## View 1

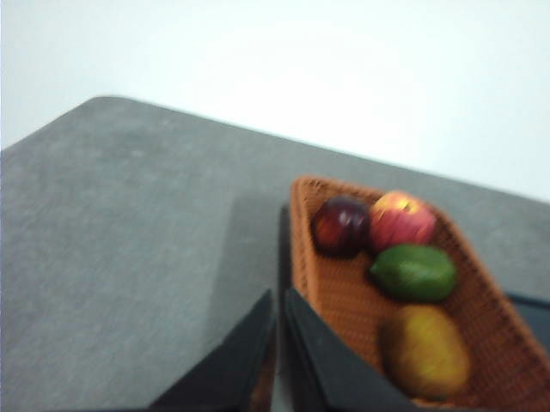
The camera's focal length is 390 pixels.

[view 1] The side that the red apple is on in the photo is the right.
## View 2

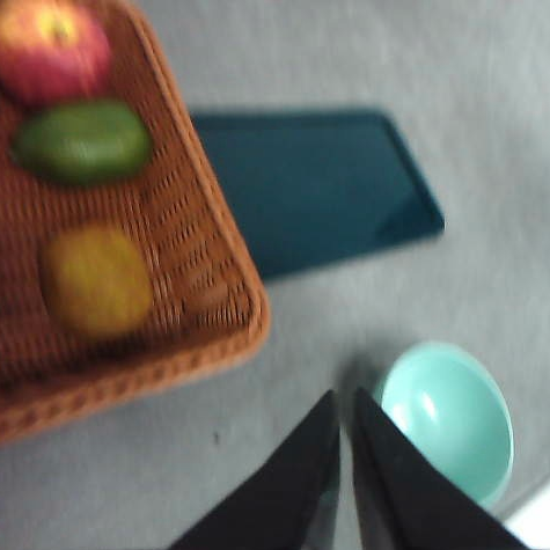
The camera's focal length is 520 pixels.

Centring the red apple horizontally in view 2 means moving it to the right.
